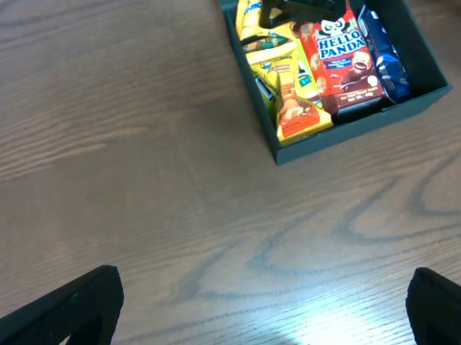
**For the blue Cadbury Dairy Milk bar, what's the left/right correction for the gripper?**
Around 157 mm to the right.

**For the Hello Panda box at <350, 87>, what's the left/right correction for the gripper?**
Around 104 mm to the right.

**Current distance from fingertips to the yellow snack pack at <260, 38>?**
It measures 353 mm.

**Tell me the along-axis distance from the gripper's tips to the blue Cadbury Dairy Milk bar.**
Around 328 mm forward.

